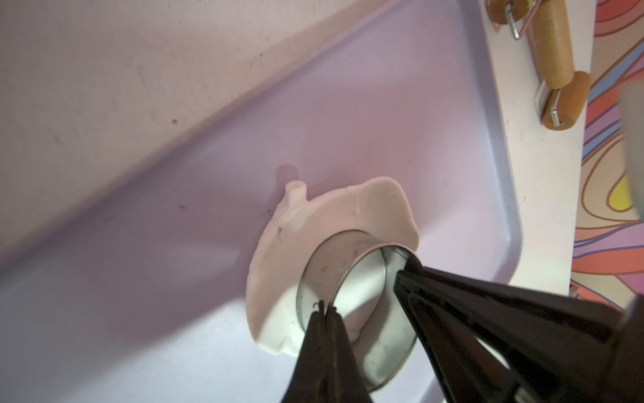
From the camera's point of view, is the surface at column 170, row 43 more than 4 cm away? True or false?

True

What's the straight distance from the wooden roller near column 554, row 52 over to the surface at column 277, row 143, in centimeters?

27.8 cm

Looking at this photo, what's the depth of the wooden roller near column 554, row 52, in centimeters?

20.8 cm

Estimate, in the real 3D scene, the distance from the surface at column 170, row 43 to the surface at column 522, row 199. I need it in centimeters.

32.3 cm

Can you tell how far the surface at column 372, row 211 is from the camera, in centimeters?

13.0 cm

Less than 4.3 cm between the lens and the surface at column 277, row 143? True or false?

False

